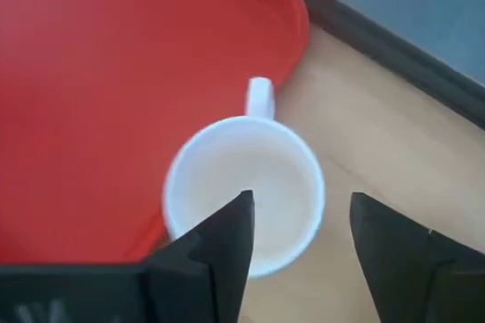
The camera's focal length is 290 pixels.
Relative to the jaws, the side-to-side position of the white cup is 1.1 inches left.
